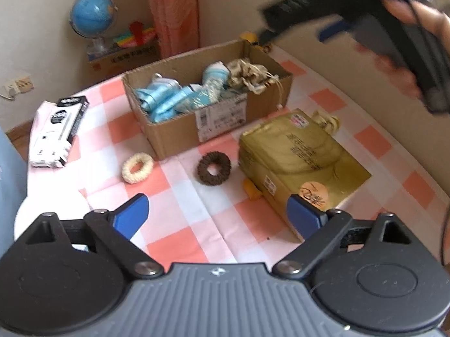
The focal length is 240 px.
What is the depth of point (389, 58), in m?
0.16
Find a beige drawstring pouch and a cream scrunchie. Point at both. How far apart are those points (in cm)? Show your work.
Beige drawstring pouch: pixel (249, 78), depth ≈ 30.9 cm
Cream scrunchie: pixel (137, 167), depth ≈ 31.1 cm
Difference in the image plane ≈ 19.1 cm
Depth difference = 31.1 − 30.9 = 0.2 cm
Distance = √(difference in the image plane² + depth difference²) = √(19.1² + 0.2²) = 19.1 cm
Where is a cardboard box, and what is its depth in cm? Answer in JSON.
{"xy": [188, 123], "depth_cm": 29.0}
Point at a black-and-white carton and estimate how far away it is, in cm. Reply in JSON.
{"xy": [58, 133], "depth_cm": 33.3}
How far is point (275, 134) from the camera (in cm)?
26.5
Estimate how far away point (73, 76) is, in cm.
109.4
